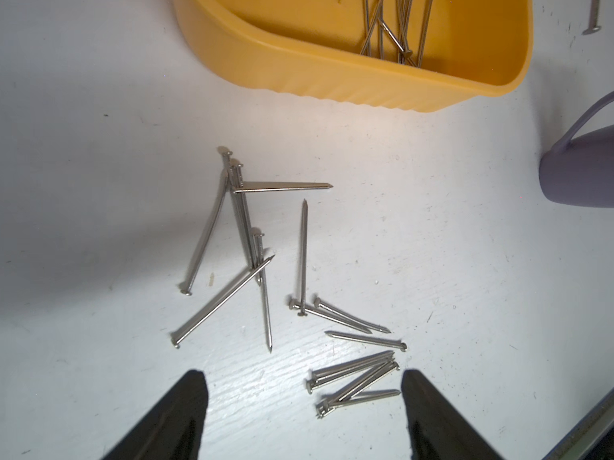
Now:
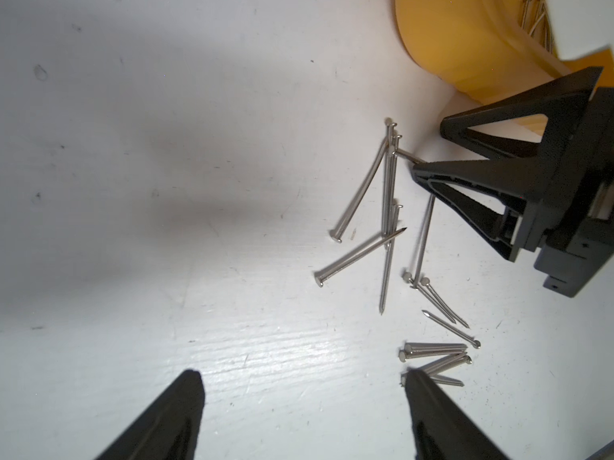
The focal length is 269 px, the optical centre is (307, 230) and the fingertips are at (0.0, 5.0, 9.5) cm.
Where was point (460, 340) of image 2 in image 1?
[382, 348]
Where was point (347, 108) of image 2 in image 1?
[167, 151]
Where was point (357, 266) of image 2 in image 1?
[225, 311]
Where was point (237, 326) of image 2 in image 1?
[83, 418]
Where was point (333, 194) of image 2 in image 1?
[174, 245]
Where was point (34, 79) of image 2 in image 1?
out of view
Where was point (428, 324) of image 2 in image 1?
[337, 343]
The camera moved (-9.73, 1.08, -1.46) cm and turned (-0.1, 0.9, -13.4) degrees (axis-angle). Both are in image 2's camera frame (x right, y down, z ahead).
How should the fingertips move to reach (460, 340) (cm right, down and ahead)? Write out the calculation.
Same point in image 1: (382, 348)
Lens distortion: small
Without the rotation = (382, 348) rotated by (0.1, -0.9, 13.4) degrees = (348, 361)
Disparity in x = 348 − 460 = -112 px
Pixels from centre = 348 − 307 = 41 px
Depth = (focal length × move right − pixels from centre × move ahead) ÷ disparity = (269 × (-9.73) − 41 × (-1.46)) ÷ (-112) = (-2617.37 − (-59.86)) ÷ (-112) = -2557.51 ÷ (-112) = 22.8 cm
Right of the camera ≈ 12.9 cm
Down from the camera ≈ 8.8 cm
From the fingertips = (right, down, depth) − fingertips = (12.9, 8.8, 22.8) − (0.0, 5.0, 9.5) = (12.9, 3.8, 13.3) cm
Between the fingers? no
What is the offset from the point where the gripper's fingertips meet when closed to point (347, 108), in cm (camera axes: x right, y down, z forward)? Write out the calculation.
Same point in image 1: (167, 151)
Lens distortion: small
Without the rotation = (167, 151) rotated by (0.1, -0.9, 13.4) degrees = (184, 119)
Disparity in x = 184 − 347 = -163 px
Pixels from centre = 184 − 307 = -123 px
Depth = (focal length × move right − pixels from centre × move ahead) ÷ disparity = (269 × (-9.73) − (-123) × (-1.46)) ÷ (-163) = (-2617.37 − 179.58) ÷ (-163) = -2796.95 ÷ (-163) = 17.2 cm
Right of the camera ≈ 2.6 cm
Down from the camera ≈ -7.3 cm
From the fingertips = (right, down, depth) − fingertips = (2.6, -7.3, 17.2) − (0.0, 5.0, 9.5) = (2.6, -12.3, 7.7) cm
Between the fingers? no
